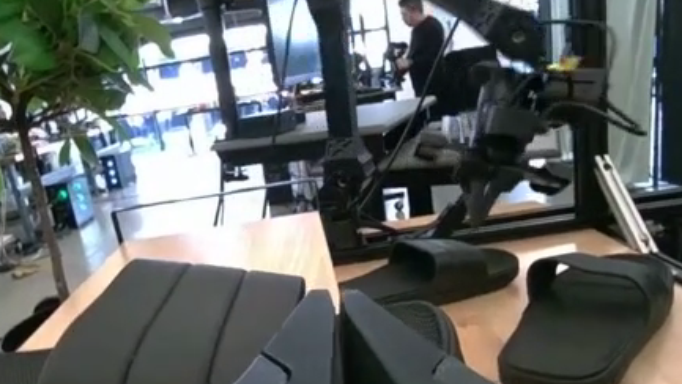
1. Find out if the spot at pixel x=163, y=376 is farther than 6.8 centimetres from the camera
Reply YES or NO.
YES
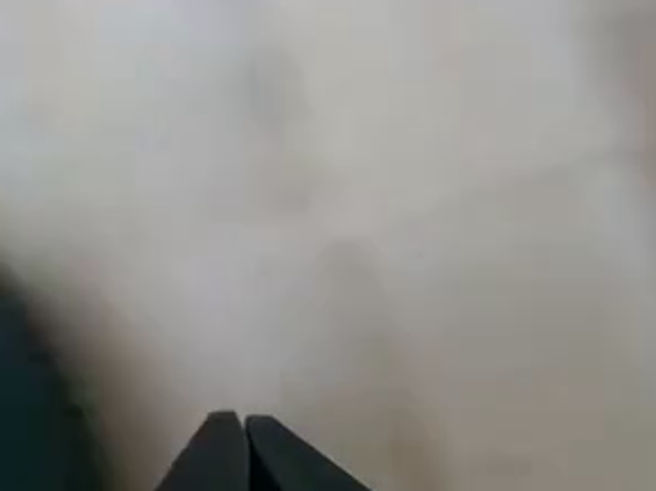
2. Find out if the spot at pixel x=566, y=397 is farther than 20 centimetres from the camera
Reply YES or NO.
NO
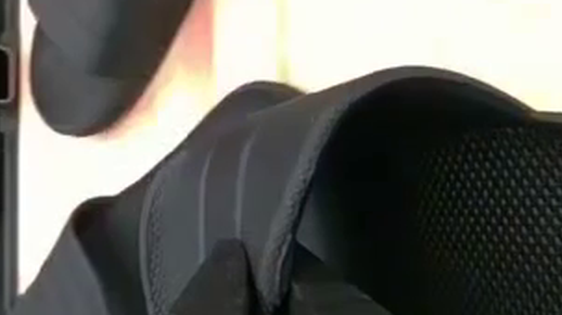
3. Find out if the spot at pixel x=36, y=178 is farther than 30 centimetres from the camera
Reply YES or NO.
YES
